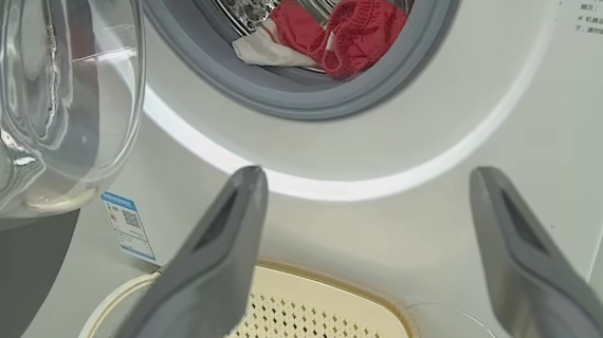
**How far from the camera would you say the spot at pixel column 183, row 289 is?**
8.1 cm

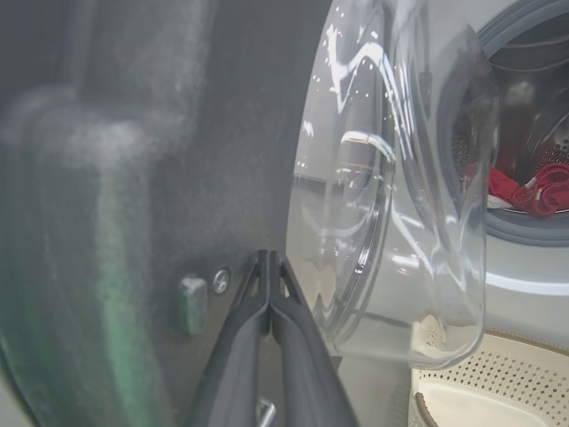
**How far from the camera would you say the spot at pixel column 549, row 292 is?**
44.7 cm

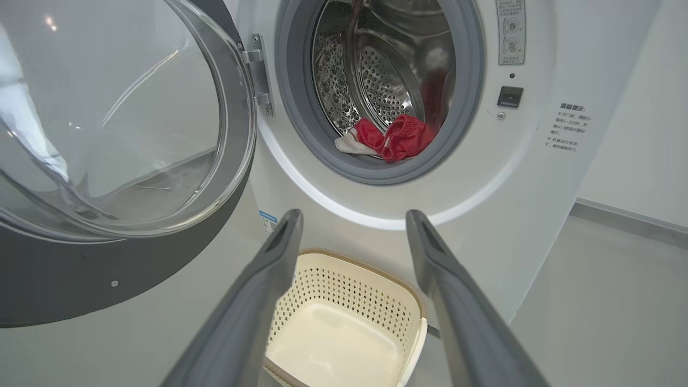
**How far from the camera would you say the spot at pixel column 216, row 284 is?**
64.8 cm

